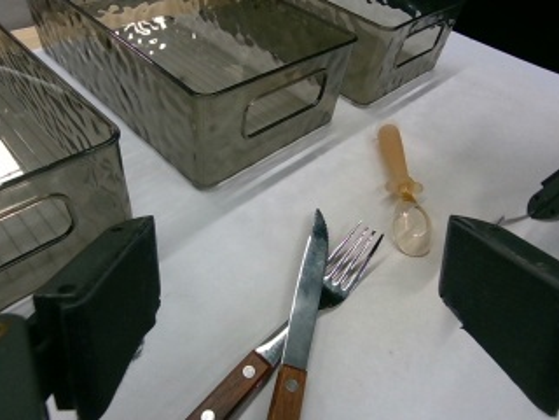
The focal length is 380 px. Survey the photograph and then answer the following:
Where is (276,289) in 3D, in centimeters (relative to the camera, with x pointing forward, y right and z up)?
(22.3, -0.2, -4.7)

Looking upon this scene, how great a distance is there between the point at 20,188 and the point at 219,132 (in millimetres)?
116

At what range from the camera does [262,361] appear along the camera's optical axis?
0.186 m

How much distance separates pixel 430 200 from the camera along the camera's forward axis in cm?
29.2

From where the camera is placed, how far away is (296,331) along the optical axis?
0.200 metres

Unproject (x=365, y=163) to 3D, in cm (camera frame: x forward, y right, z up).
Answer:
(31.2, 7.1, 3.8)

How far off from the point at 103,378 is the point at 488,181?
32.8 cm

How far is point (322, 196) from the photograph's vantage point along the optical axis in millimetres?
279

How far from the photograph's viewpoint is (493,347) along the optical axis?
0.081 metres

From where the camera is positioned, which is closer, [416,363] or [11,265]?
[11,265]

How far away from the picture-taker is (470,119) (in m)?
0.381

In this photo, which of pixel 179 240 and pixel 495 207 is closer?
pixel 179 240

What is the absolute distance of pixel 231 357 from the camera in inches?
7.58

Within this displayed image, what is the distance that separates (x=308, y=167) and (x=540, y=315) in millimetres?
237

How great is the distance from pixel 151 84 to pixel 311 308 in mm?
172

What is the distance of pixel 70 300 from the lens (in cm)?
6.2

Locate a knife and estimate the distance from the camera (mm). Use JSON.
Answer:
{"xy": [303, 303], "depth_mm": 211}

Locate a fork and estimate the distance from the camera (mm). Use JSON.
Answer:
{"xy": [341, 263], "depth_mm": 240}

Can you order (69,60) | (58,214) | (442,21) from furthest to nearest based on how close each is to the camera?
(442,21) > (69,60) > (58,214)
